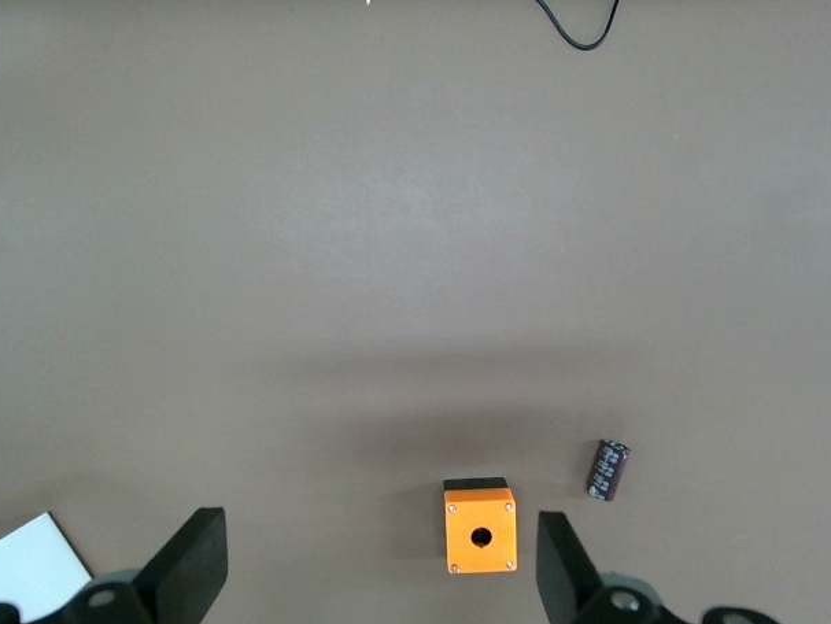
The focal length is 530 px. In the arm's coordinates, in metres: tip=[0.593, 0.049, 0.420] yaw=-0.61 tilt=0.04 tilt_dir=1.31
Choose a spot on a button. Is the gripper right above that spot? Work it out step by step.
Button: pixel (482, 530)
Spot straight below the gripper: (413, 353)
Error right in the picture ≈ 0.071 m
Error up in the picture ≈ -0.185 m
Picture right, in the arm's axes = (cos(yaw), sin(yaw)) = (cos(-0.61), sin(-0.61)) = (0.820, -0.573)
Picture up, in the arm's axes = (-sin(yaw), cos(yaw)) = (0.573, 0.820)
Move = error right * picture right + error up * picture up = 0.071 * (0.820, -0.573) + (-0.185) * (0.573, 0.820) = (-0.048, -0.192) m
New position = tip + move = (0.593, 0.049) + (-0.048, -0.192) = (0.545, -0.143) m
Length of the move = sqrt((-0.048)^2 + (-0.192)^2) = 0.198 m
Lined up (within 0.02 m)? 0.198 >= 0.02, so no
